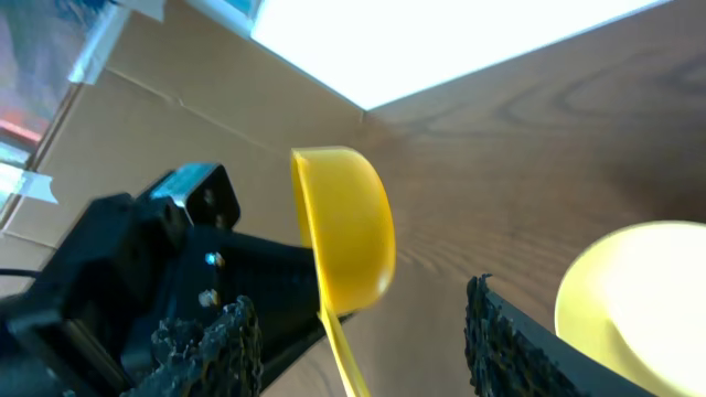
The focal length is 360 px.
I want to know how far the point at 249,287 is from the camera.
15 cm
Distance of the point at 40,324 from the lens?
10 cm
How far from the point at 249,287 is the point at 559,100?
44 cm
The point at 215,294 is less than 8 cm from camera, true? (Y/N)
N
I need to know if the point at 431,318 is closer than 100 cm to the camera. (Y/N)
Y
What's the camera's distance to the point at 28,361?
12 cm
